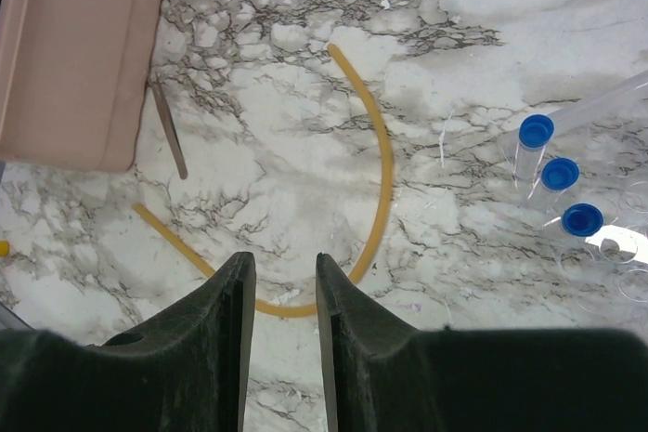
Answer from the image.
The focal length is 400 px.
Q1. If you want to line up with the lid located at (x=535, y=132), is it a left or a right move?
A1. right

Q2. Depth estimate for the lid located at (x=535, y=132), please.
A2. approximately 17.2 cm

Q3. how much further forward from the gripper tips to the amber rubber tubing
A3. approximately 6.0 cm

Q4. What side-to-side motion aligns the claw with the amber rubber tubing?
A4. left: 0.6 cm

